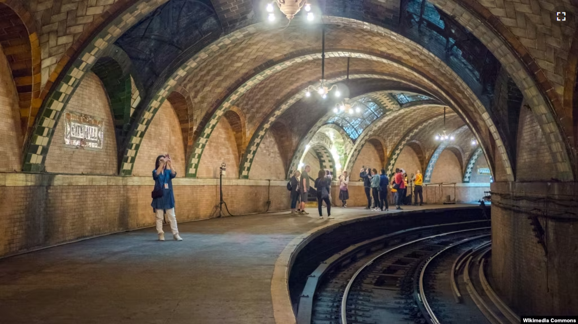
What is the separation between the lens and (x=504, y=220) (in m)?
8.84

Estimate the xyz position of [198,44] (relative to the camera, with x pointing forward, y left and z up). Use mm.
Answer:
(10086, 1983, 2586)

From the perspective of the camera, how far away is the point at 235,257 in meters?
6.70

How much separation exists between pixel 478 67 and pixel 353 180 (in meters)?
12.7

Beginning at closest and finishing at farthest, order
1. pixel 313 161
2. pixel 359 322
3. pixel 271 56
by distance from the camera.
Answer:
pixel 359 322 < pixel 271 56 < pixel 313 161

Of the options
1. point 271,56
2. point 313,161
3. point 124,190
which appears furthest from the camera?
point 313,161

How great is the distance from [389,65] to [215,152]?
585 cm

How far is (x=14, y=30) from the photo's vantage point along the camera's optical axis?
23.1 ft

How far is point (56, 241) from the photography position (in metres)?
8.03

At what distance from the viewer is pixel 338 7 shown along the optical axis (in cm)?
939

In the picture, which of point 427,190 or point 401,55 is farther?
point 427,190

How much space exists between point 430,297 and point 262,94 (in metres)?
8.45

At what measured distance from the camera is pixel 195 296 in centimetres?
452

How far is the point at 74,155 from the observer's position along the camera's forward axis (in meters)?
8.76

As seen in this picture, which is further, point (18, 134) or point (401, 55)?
point (401, 55)

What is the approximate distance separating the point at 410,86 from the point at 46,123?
10.9 m

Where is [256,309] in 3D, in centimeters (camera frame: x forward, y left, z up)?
(412, 29, -133)

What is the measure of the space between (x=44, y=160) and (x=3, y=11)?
2447mm

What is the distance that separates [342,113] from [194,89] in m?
8.04

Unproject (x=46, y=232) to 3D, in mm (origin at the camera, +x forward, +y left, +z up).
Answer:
(7797, 4128, -1201)

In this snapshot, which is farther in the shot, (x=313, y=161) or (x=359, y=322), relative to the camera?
(x=313, y=161)

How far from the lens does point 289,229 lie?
34.2 ft

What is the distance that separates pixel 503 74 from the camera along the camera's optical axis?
8625 mm
